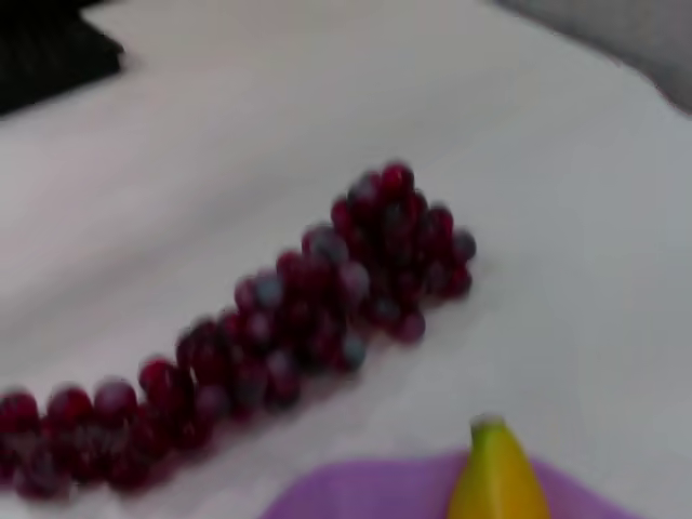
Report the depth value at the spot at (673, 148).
Approximately 442 millimetres.
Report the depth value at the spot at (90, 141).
Approximately 457 millimetres.
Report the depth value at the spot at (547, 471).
Approximately 286 millimetres.
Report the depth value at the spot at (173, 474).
Approximately 287 millimetres.
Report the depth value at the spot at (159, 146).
Approximately 451 millimetres.
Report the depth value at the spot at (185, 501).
Approximately 279 millimetres.
